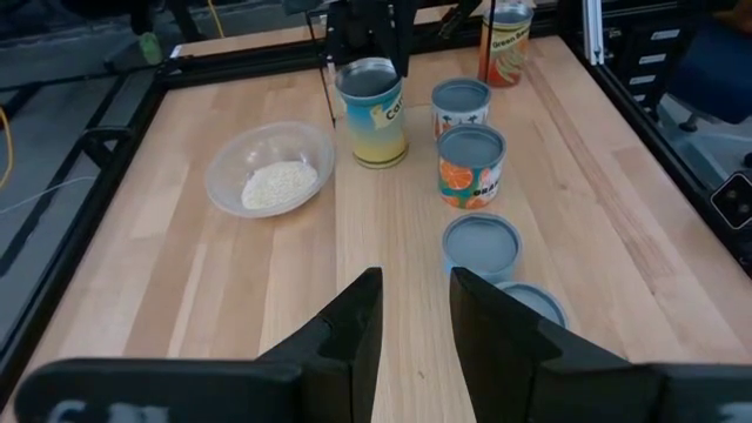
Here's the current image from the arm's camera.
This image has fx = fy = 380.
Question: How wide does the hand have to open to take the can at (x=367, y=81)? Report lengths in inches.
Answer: 2.4 in

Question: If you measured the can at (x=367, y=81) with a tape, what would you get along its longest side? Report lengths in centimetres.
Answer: 11.8 cm

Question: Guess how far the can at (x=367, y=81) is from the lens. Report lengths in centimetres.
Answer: 38.4 cm

